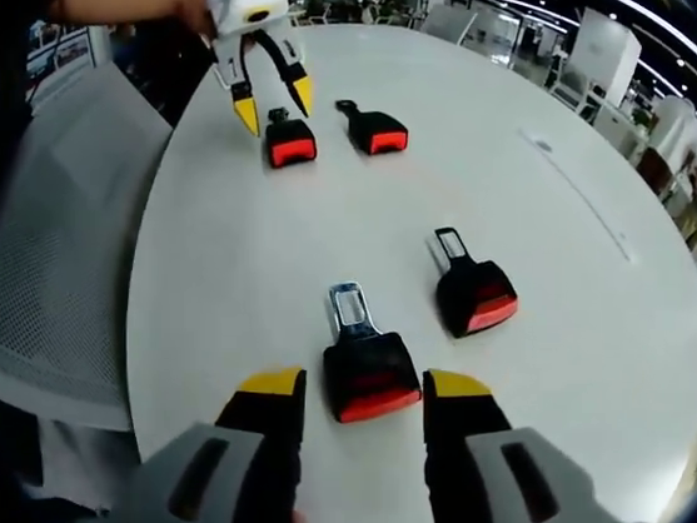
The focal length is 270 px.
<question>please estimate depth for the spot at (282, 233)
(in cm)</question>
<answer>Around 21.2 centimetres.</answer>
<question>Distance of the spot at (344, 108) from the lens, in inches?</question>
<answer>Around 13.2 inches.</answer>
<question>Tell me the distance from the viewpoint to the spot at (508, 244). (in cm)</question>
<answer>Around 21.5 centimetres.</answer>
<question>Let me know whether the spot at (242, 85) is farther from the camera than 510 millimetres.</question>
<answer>No.</answer>
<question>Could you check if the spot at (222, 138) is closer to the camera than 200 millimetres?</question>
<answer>No.</answer>
